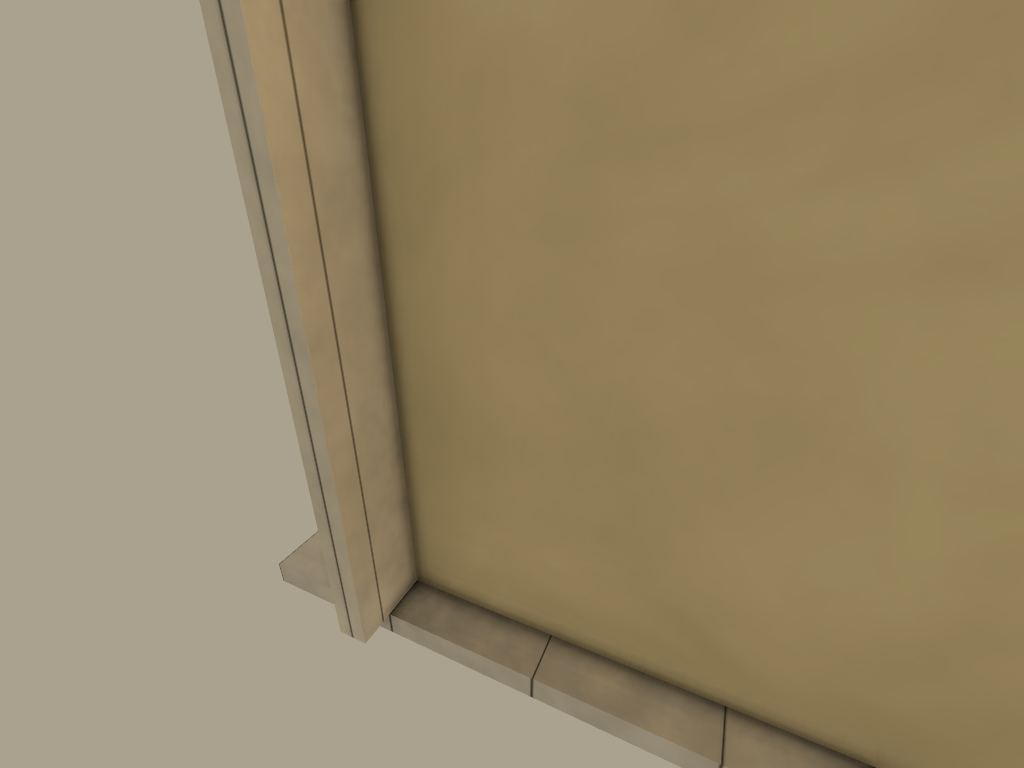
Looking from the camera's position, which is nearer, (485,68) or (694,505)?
(485,68)

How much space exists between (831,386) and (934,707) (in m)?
0.469

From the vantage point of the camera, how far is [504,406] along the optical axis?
28.48 inches

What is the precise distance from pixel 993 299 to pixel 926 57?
22.0cm

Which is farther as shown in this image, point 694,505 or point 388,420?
point 388,420

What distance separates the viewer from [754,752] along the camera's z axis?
70.9 centimetres

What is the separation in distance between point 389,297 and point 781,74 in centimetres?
55.0

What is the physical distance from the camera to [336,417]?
693 mm

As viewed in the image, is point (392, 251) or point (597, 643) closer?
point (392, 251)

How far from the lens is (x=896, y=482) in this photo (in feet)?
1.743

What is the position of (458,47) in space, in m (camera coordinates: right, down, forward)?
(-0.062, -0.389, 0.550)

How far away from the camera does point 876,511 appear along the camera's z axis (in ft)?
1.812

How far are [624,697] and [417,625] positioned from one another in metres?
0.387

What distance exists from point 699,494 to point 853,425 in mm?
198

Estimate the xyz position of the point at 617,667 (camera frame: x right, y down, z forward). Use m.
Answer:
(0.183, 0.492, 0.827)

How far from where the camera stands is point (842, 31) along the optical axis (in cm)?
41.1

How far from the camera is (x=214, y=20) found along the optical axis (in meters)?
0.489

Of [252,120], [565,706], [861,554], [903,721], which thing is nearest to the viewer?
[252,120]

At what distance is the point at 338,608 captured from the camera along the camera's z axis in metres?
0.858

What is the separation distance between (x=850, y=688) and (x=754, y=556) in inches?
9.25

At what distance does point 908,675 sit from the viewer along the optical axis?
61.4 cm

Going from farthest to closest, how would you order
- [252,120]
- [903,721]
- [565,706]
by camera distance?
1. [565,706]
2. [903,721]
3. [252,120]

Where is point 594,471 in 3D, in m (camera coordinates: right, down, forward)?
(0.121, 0.128, 0.699)
